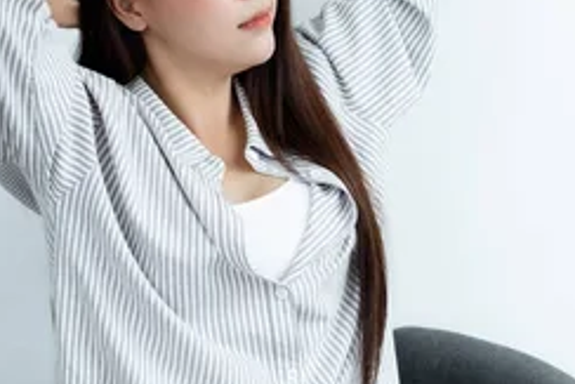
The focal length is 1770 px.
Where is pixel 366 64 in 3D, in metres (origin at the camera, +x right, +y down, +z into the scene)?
(0.11, -0.18, 2.50)

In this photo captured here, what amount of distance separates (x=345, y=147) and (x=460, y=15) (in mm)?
397

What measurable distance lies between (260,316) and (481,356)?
36 cm

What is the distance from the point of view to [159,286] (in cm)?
223

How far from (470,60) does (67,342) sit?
2.71 ft

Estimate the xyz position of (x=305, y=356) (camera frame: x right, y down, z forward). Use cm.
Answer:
(2, 21, 229)

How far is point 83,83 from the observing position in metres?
2.24

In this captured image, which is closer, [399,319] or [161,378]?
[161,378]

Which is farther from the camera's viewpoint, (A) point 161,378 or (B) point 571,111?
(B) point 571,111

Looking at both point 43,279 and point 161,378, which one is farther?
point 43,279

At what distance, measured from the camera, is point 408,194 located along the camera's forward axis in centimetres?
272

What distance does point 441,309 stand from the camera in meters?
2.75

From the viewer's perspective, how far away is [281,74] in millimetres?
2387

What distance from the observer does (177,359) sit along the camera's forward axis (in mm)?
2211

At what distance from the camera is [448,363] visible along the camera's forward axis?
247 centimetres

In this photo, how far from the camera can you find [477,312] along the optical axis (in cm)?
275

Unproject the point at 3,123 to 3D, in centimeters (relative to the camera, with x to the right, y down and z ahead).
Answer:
(-34, -8, 213)

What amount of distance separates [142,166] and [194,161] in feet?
0.22

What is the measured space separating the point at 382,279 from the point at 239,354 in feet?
0.77

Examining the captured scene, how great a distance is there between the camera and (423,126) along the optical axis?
2701 millimetres

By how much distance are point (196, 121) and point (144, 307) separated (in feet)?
0.93
